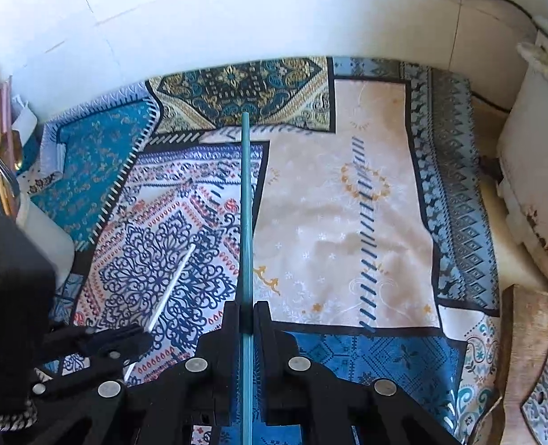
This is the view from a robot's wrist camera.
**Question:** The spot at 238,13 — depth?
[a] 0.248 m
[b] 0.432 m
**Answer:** a

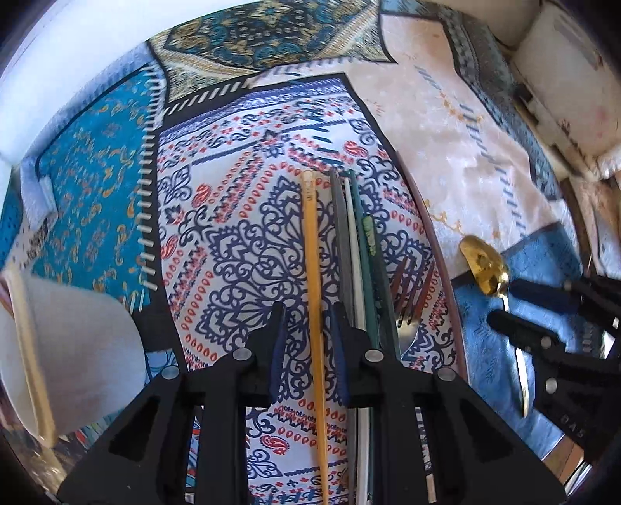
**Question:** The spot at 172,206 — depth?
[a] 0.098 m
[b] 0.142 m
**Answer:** b

